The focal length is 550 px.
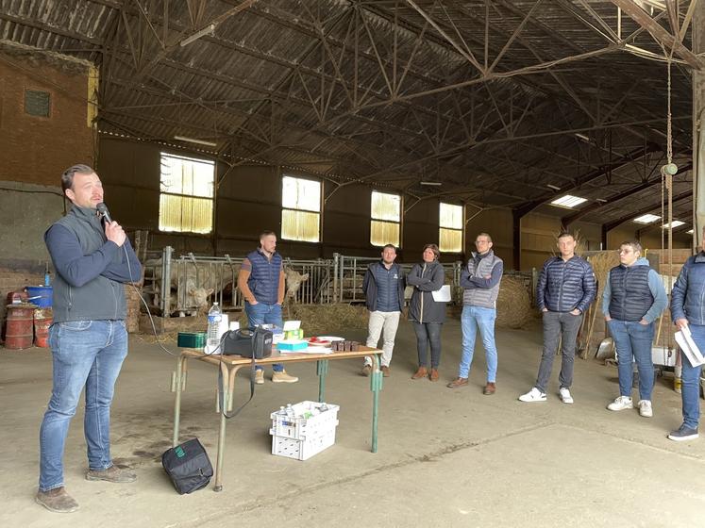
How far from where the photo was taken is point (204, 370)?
270 inches

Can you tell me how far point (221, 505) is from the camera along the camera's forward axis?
295 centimetres

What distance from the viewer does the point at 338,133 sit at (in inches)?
683

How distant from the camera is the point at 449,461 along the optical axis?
12.4ft

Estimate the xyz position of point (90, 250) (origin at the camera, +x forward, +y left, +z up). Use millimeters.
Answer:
(2896, 1380, 72)

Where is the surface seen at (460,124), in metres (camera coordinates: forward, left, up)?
(18.02, -3.52, 4.55)

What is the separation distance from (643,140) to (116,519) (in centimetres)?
2292

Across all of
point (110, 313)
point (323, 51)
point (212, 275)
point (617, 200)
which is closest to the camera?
point (110, 313)

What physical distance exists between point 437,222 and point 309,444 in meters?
20.5

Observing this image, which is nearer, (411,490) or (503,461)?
(411,490)

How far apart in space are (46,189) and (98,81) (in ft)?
9.03

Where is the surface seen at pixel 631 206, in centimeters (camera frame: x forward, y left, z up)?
(2948, -1496, 311)

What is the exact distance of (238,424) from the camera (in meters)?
4.48

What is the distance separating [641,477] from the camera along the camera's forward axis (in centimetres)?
358

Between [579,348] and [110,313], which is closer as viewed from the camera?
[110,313]

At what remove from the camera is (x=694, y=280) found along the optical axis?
178 inches

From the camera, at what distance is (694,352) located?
172 inches

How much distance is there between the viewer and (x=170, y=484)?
10.6 ft

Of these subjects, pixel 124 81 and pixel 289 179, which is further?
pixel 289 179

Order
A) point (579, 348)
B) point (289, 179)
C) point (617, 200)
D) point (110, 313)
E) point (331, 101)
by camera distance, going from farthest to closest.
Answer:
1. point (617, 200)
2. point (289, 179)
3. point (331, 101)
4. point (579, 348)
5. point (110, 313)

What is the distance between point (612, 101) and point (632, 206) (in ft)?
53.4

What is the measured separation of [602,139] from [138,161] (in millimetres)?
16570

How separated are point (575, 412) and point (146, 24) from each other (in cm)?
1013
